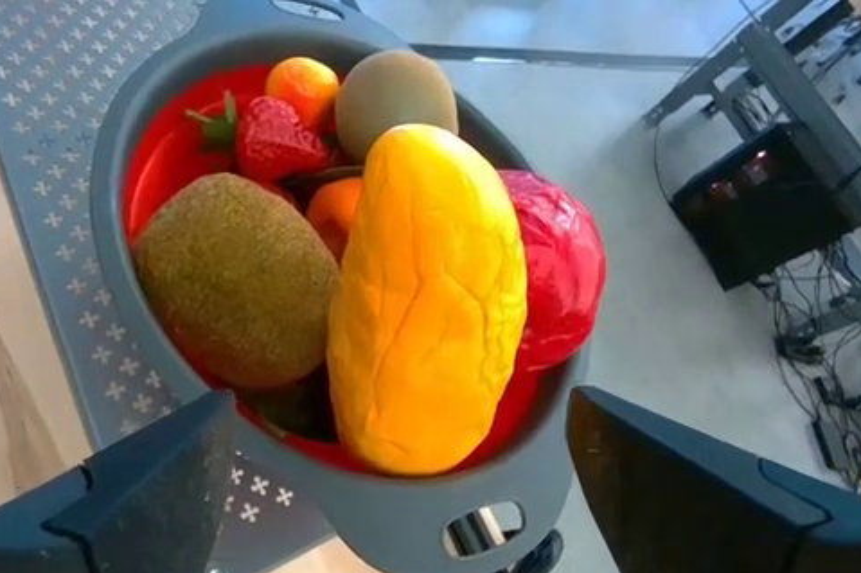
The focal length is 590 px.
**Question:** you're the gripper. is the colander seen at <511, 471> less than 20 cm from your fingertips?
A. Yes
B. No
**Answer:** A

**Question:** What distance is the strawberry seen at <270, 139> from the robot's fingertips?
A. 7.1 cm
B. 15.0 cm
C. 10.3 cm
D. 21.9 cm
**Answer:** B

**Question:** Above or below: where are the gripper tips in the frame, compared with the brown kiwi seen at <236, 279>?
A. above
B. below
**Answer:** B

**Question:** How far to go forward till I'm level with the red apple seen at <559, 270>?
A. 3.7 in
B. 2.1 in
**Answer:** A

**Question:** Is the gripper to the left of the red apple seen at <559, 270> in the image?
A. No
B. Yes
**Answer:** B

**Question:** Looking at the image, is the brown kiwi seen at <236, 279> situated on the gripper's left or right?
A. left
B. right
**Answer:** A

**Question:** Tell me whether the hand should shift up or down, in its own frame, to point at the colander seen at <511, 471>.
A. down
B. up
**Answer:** A

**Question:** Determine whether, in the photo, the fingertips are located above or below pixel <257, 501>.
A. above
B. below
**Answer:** A

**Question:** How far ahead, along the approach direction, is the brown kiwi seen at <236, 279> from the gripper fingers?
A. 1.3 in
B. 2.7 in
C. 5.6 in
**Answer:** B

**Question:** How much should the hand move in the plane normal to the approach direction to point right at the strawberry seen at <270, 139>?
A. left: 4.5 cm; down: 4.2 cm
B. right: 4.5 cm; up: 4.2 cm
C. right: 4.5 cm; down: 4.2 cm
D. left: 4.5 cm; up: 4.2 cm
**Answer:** D

